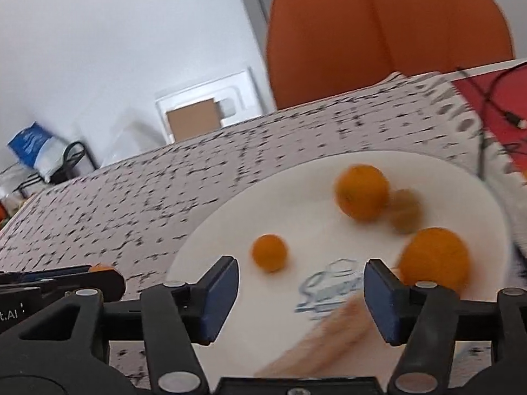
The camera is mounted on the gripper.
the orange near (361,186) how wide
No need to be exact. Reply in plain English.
Approximately 4 centimetres.
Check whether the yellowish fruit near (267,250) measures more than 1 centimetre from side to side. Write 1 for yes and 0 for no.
1
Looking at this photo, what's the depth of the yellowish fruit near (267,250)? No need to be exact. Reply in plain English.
26 centimetres from the camera.
